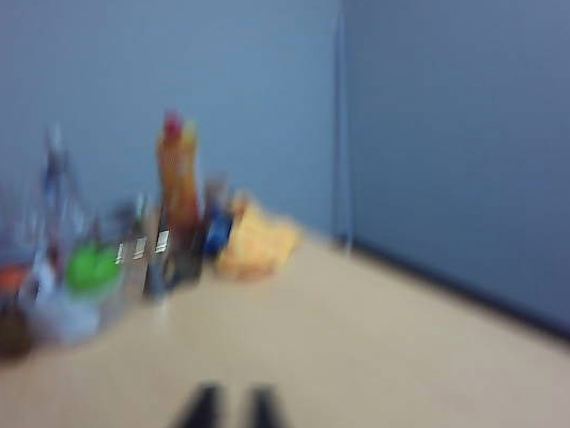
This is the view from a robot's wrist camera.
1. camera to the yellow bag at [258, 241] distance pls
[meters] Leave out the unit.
0.94
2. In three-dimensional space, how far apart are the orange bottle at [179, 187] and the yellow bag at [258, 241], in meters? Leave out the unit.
0.18
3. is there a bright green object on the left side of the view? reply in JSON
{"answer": "yes"}
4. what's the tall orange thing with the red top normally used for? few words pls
holding and dispensing a liquid
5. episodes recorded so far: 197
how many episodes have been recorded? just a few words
197 episodes
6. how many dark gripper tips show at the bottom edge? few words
two tips
